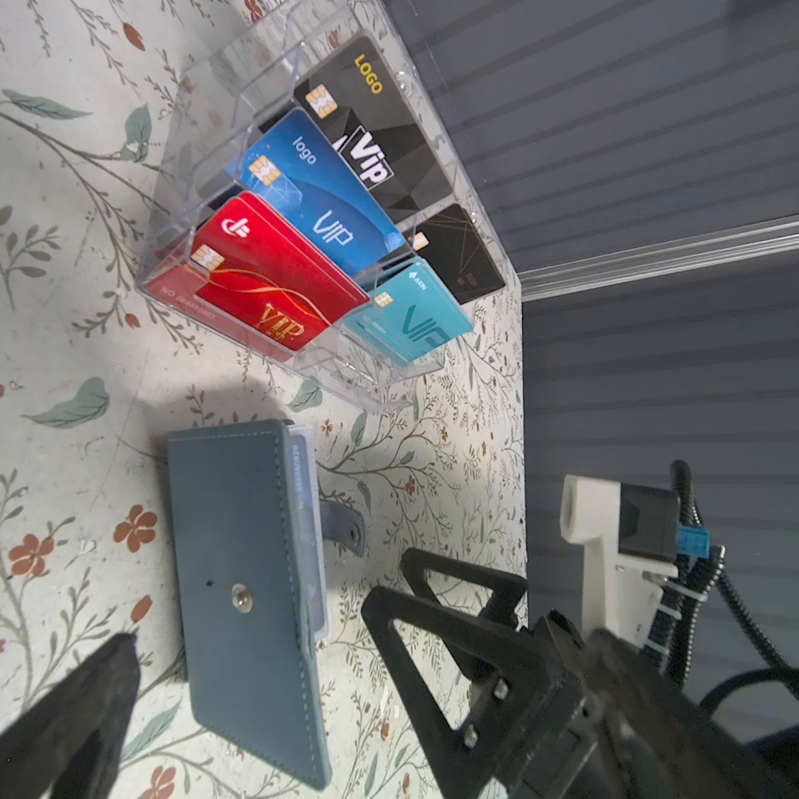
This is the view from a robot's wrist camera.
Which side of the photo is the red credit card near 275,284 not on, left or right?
right
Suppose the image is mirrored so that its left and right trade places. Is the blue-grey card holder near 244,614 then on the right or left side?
right
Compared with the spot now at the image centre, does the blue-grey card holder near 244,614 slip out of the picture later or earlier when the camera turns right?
earlier
